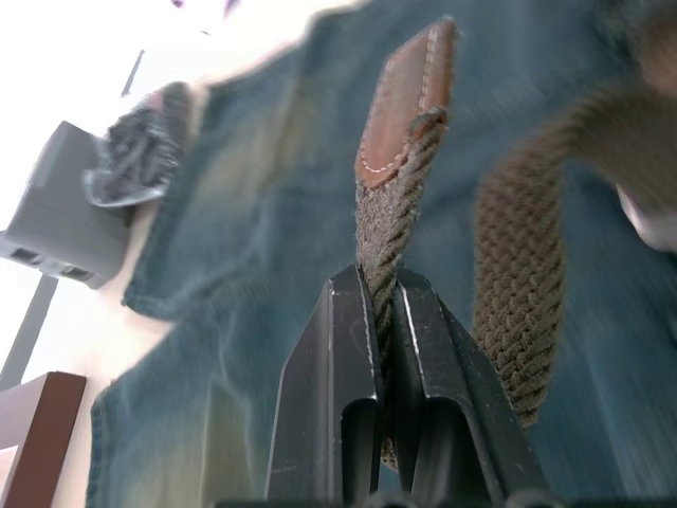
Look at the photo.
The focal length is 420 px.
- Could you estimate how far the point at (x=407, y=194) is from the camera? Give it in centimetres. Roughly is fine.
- Looks like 8 centimetres.
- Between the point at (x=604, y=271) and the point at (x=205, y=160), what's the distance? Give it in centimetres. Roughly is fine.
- Approximately 38 centimetres.
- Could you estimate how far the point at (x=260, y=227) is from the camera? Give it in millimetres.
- Somewhere near 324 millimetres.
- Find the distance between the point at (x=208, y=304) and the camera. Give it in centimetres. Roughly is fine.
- 33 centimetres from the camera.
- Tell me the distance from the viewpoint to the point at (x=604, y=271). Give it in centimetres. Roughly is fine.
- The camera is 15 centimetres from the point at (x=604, y=271).
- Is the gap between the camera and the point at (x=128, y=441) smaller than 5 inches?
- Nope.
